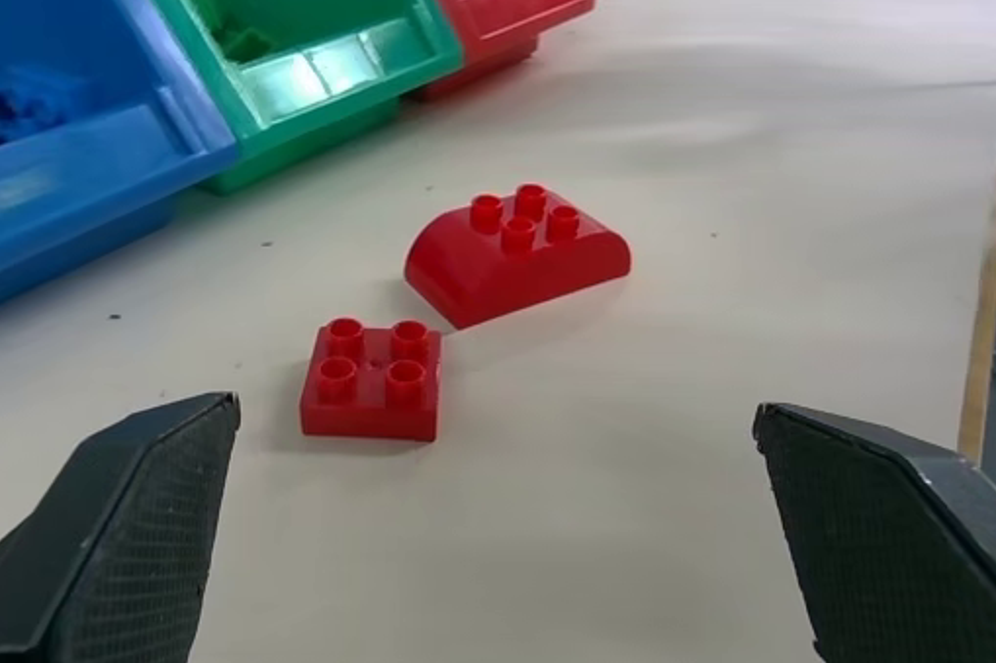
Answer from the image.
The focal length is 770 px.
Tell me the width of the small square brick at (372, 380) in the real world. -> approximately 31 mm
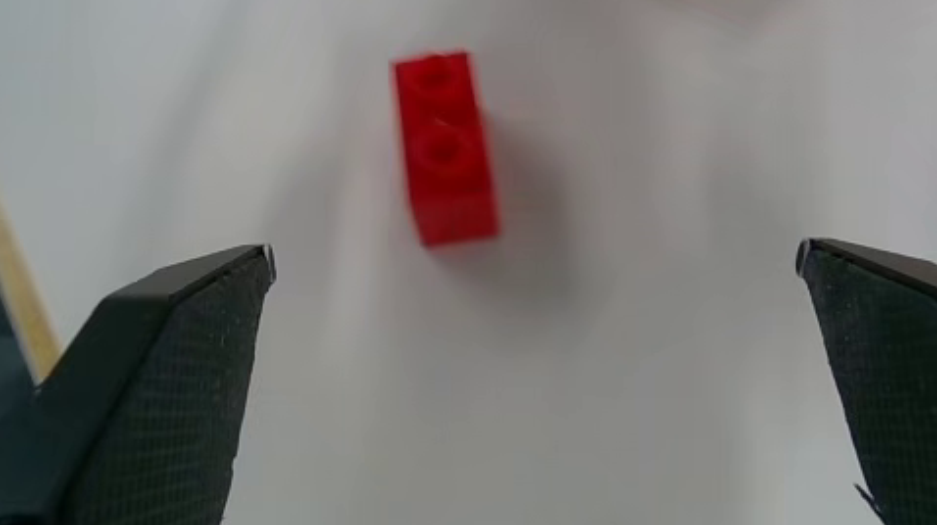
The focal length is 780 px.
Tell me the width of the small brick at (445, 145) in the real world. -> approximately 16 mm
